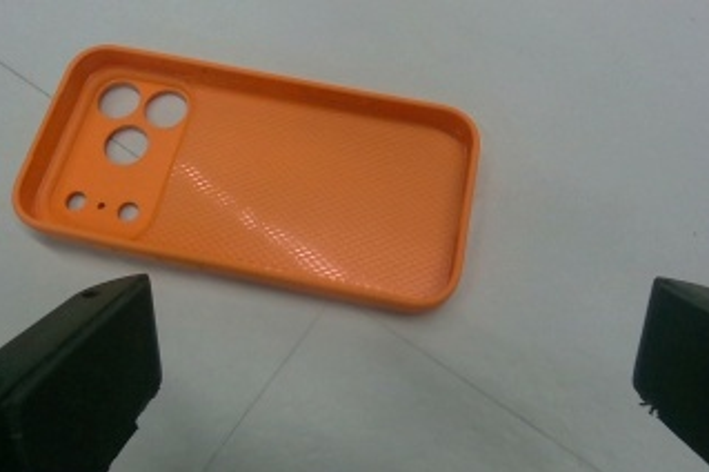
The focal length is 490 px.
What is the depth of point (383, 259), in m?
0.166
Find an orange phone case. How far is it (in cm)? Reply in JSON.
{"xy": [296, 190], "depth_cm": 17.4}
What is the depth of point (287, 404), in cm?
15.4
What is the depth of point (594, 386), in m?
0.153
